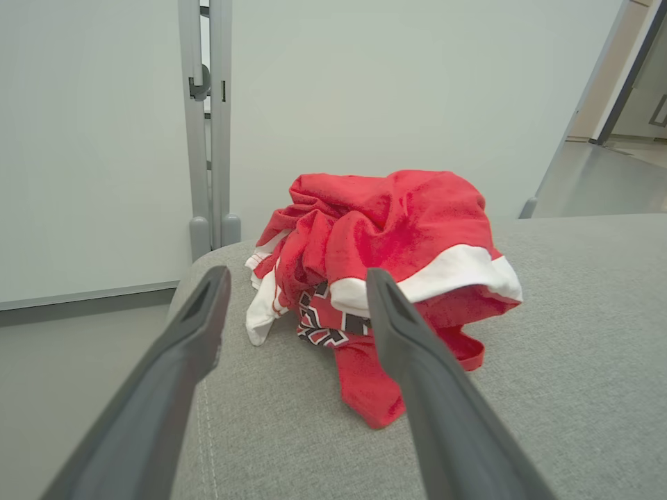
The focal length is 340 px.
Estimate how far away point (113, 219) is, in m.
0.663
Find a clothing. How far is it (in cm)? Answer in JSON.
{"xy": [390, 235], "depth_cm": 20.7}
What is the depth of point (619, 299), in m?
0.347
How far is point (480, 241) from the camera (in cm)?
19.7
